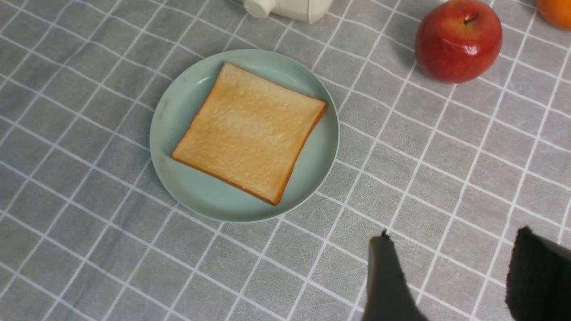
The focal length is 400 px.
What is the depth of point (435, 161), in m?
0.410
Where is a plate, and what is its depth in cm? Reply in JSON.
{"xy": [203, 193], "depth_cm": 39.5}
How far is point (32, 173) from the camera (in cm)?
40.7
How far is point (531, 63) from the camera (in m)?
0.446
